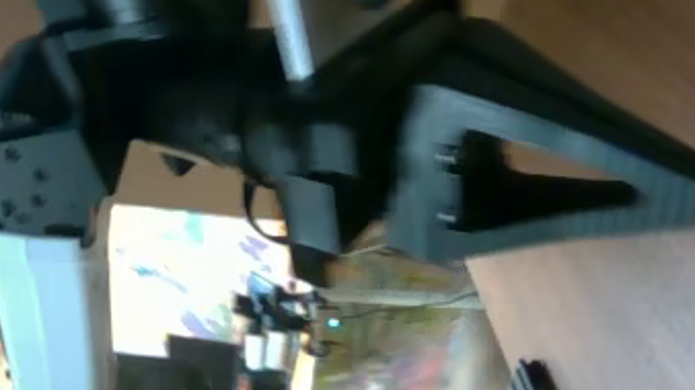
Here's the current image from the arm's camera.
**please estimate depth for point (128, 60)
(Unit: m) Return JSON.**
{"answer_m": 0.25}

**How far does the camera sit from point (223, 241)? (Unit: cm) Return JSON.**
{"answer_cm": 254}

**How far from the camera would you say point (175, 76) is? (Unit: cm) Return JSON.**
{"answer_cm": 24}

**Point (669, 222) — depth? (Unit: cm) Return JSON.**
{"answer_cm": 19}

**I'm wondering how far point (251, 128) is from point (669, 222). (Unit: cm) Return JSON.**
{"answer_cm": 12}

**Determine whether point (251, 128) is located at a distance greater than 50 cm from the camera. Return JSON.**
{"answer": false}

